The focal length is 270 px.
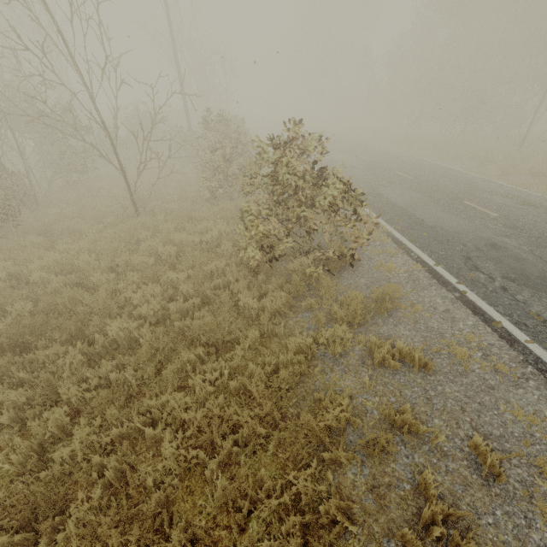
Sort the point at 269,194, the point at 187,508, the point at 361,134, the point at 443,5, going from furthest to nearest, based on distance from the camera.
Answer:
the point at 361,134, the point at 443,5, the point at 269,194, the point at 187,508

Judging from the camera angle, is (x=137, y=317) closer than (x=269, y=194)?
Yes

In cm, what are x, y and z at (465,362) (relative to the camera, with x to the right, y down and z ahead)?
(314, 146, 447)

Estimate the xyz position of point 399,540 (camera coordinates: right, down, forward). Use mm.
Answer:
(1267, 2684, 2748)

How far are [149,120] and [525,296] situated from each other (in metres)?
25.1

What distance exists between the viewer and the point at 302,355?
4.29m

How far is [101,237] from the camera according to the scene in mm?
9047

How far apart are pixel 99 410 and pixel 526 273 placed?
8688mm

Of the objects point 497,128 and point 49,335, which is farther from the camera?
point 497,128

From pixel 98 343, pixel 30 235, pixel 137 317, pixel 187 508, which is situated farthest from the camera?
pixel 30 235

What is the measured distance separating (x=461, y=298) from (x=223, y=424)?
5282 mm

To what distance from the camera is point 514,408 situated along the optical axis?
3834 mm

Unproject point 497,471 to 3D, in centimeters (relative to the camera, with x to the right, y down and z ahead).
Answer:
(256, 227, 313)

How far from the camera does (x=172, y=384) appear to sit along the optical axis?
4.35 metres

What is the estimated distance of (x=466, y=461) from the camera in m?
3.31

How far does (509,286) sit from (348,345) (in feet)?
13.4

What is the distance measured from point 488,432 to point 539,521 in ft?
2.92

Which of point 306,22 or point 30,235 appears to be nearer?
point 30,235

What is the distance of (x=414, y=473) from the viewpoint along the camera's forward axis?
10.6 ft

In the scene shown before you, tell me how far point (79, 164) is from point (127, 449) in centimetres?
1478

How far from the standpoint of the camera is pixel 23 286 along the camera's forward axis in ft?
23.0

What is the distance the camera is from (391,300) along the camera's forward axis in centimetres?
548
